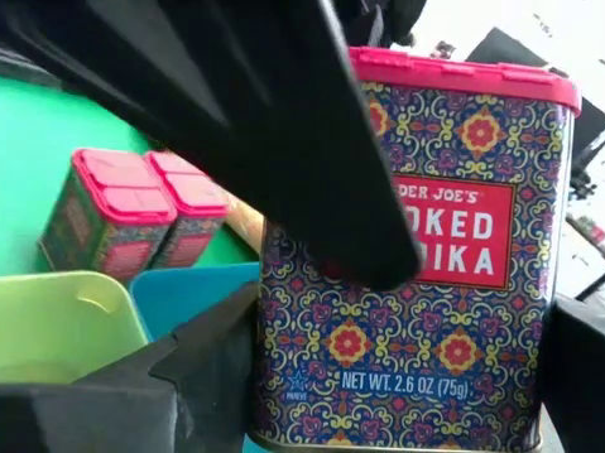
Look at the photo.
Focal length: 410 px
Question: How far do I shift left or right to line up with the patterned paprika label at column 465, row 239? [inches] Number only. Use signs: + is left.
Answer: -0.4

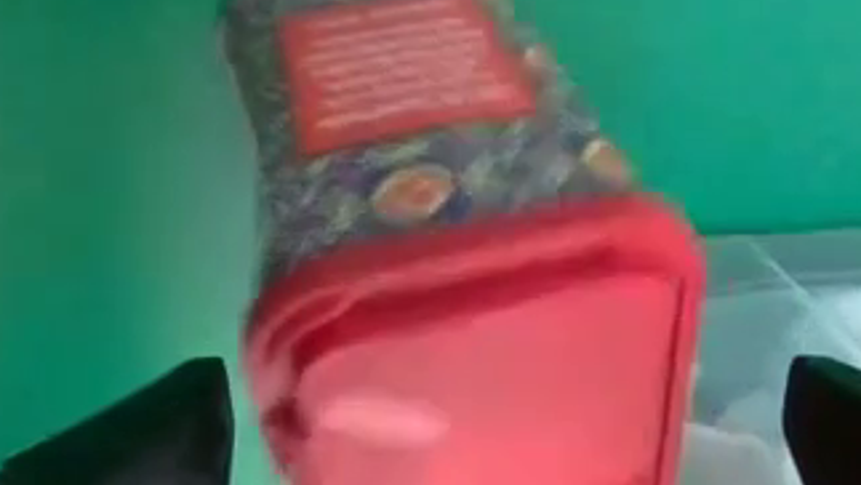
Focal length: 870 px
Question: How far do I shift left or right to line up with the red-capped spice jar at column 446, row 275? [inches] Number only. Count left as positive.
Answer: 0.4

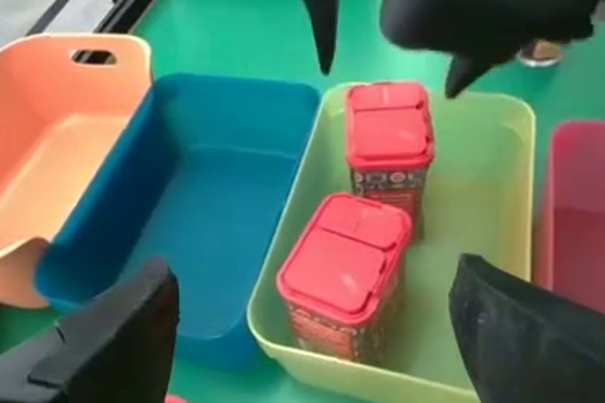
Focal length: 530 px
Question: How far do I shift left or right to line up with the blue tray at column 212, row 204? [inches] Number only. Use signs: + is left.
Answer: 2.0

